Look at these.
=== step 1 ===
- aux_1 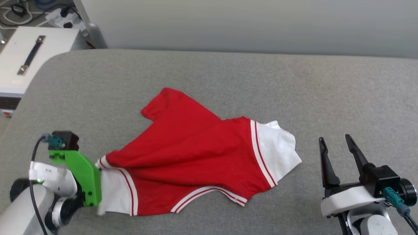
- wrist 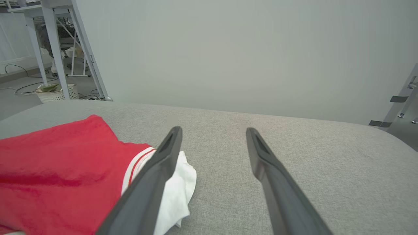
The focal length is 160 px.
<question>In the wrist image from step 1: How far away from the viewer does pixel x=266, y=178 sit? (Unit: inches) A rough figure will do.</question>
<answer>3 inches</answer>
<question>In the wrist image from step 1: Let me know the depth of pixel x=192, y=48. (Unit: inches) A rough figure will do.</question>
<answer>23 inches</answer>
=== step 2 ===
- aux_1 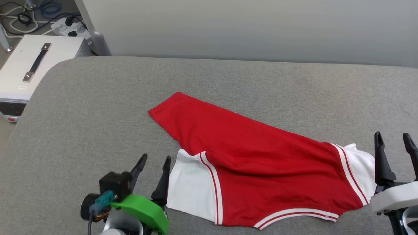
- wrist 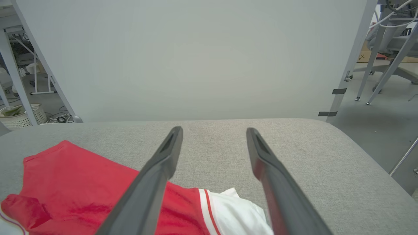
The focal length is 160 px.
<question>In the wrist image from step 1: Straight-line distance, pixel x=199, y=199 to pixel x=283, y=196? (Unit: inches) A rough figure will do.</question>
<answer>7 inches</answer>
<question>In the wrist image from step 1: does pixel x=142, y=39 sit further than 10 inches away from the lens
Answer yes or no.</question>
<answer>yes</answer>
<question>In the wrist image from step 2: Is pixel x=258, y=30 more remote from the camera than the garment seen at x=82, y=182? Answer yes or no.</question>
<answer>yes</answer>
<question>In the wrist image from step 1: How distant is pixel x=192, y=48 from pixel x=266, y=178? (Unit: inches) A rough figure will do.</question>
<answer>23 inches</answer>
